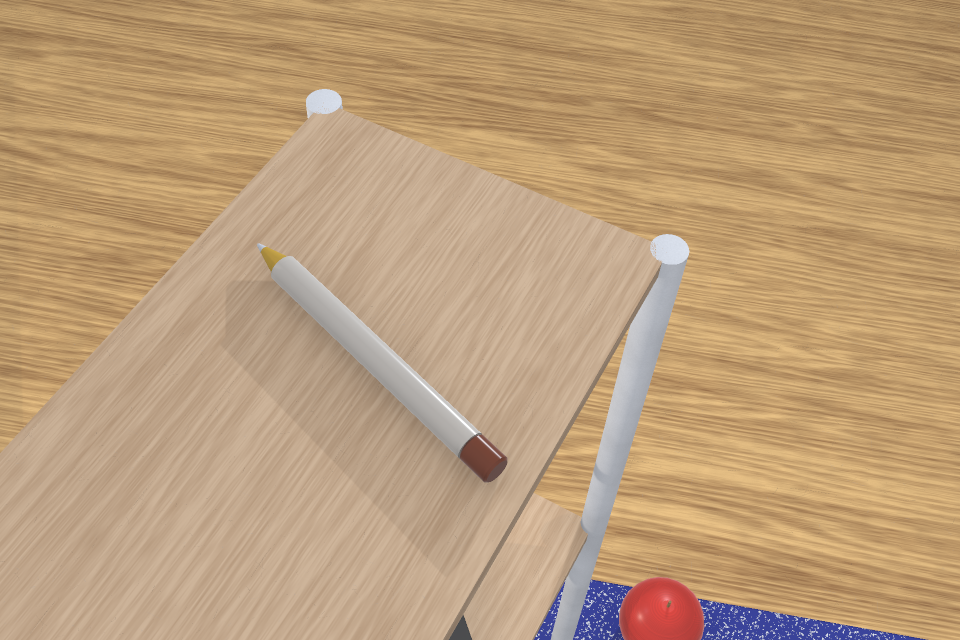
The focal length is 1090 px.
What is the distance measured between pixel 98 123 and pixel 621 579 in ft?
4.827

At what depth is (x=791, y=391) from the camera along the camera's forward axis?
79.76 inches

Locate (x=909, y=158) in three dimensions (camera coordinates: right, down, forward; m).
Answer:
(0.937, -0.352, 2.383)

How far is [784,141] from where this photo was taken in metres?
2.400

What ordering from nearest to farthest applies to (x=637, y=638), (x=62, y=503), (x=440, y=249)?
(x=62, y=503) → (x=440, y=249) → (x=637, y=638)

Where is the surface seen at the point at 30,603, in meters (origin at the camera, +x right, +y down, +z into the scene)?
(-0.158, 0.100, 0.384)

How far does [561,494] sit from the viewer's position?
6.198 ft

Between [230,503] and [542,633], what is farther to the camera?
[542,633]

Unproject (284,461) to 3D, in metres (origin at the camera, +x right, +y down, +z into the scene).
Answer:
(-0.075, 0.054, 0.419)

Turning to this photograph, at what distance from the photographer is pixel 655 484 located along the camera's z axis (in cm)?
190.6

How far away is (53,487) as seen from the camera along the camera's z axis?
0.409 m

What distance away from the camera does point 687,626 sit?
3.030 ft

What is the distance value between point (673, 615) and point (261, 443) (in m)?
0.594

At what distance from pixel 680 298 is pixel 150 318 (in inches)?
69.64

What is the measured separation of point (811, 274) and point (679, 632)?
140.6 cm

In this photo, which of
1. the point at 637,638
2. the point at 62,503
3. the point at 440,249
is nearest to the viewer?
the point at 62,503

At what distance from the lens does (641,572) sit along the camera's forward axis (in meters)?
1.811

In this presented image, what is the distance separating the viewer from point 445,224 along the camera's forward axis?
1.607ft

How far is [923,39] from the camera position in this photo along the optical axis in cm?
261.3

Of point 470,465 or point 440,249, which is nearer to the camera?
point 470,465

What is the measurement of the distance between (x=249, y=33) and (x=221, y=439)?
89.88 inches

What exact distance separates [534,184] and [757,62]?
664 millimetres
